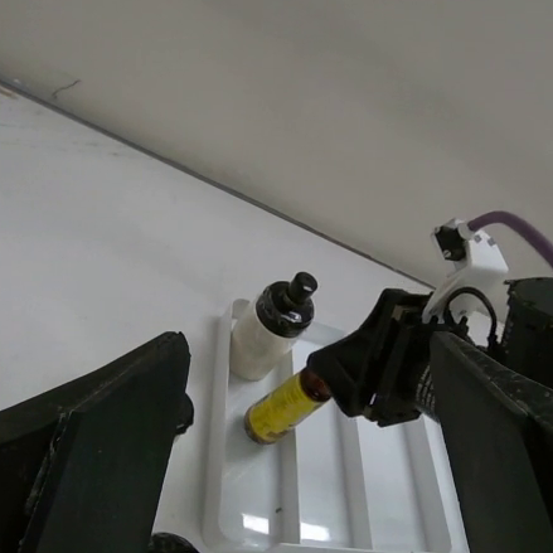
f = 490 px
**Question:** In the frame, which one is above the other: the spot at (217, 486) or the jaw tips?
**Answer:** the jaw tips

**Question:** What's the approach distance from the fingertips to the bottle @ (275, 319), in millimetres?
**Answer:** 199

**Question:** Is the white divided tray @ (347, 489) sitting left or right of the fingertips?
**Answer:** right

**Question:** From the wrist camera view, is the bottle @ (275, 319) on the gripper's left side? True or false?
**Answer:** true

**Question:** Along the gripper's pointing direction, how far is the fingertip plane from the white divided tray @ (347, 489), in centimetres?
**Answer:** 8.3

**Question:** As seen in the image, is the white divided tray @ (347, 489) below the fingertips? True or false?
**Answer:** true

